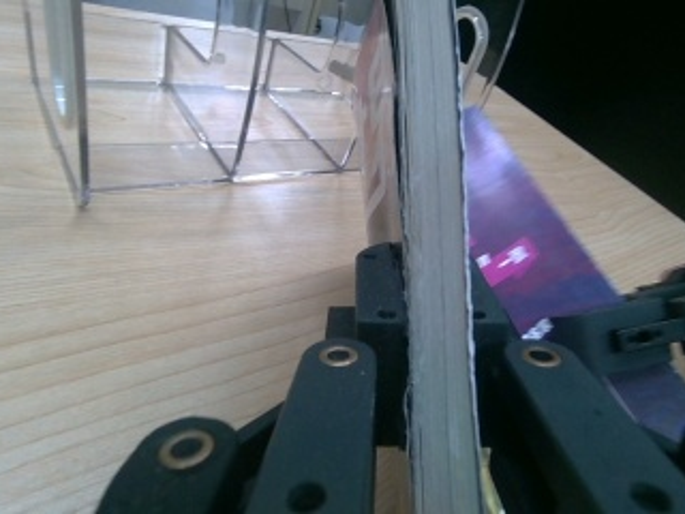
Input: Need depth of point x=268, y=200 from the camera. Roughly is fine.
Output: about 27 cm
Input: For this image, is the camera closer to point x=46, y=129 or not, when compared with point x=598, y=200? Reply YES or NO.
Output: YES
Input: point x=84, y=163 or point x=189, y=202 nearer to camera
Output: point x=84, y=163
